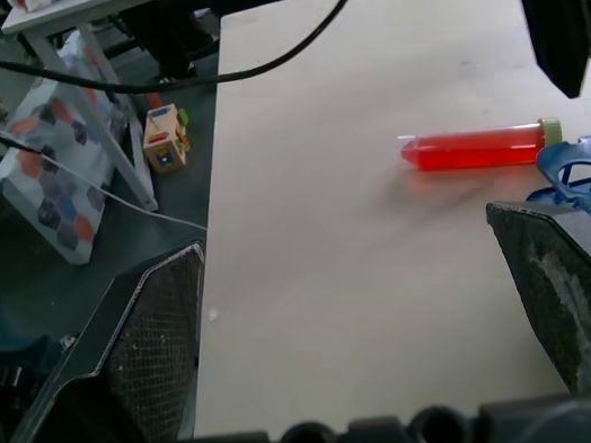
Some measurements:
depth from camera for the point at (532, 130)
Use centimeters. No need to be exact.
30 cm
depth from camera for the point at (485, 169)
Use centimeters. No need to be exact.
34 cm
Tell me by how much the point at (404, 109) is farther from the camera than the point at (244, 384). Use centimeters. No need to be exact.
17 cm
